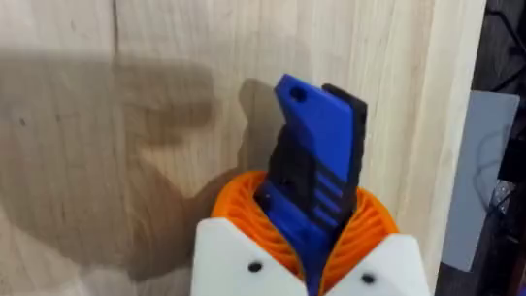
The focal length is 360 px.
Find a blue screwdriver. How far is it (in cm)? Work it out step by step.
Pixel: (312, 184)
Edges: (264, 181), (354, 197)
Apparent span = sqrt((354 - 264)^2 + (197 - 181)^2) = 91 px
True span: about 4.4 cm
Depth = focal length * true span / apparent span = 360 * 4.4 / 91 = 17.4 cm
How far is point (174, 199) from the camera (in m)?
0.18
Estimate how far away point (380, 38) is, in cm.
24.7
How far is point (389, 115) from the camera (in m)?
0.28
